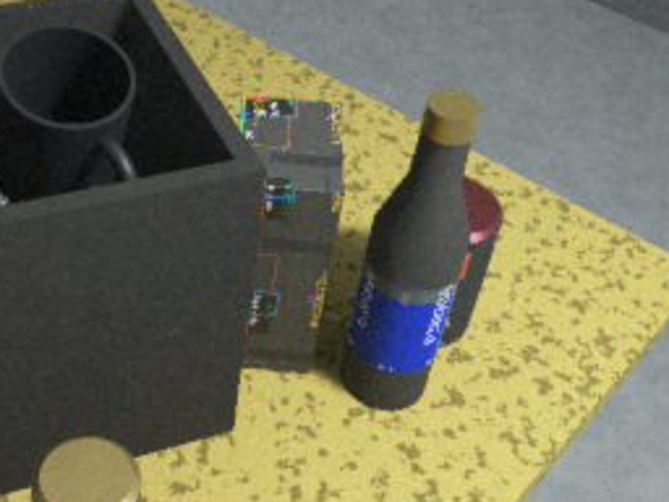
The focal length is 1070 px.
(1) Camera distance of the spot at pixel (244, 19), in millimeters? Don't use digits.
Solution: Two thousand six hundred seventy-six millimetres
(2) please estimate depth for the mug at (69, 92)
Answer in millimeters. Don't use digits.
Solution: Six hundred twenty-eight millimetres
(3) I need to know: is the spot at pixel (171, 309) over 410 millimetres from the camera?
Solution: Yep
